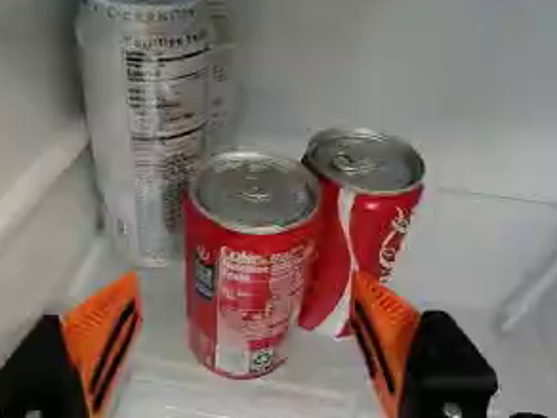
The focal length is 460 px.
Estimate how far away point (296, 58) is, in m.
0.353
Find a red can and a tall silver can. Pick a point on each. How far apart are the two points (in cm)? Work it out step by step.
Red can: pixel (250, 203), depth ≈ 18.6 cm
Tall silver can: pixel (144, 25), depth ≈ 19.9 cm
Offset across the image ≈ 9.1 cm
Depth offset = 19.9 - 18.6 = 1.3 cm
Straight-line distance = √(offset across the image² + depth offset²) = √(9.1² + 1.3²) = 9.2 cm
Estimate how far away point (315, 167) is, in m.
0.207
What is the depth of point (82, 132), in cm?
25.5
